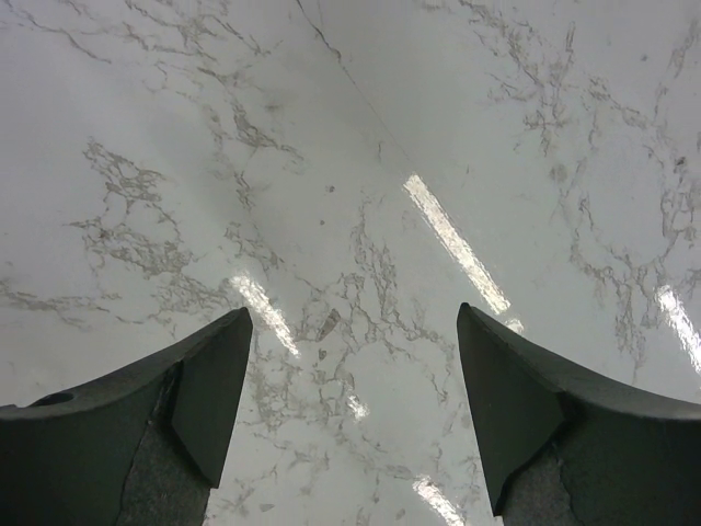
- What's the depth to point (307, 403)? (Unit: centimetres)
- 30.8 cm
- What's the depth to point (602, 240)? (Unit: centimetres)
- 31.6 cm
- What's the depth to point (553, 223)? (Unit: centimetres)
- 30.8 cm
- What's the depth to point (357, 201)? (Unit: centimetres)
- 28.5 cm
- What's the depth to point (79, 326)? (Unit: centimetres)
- 27.6 cm
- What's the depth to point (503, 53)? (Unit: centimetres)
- 28.0 cm
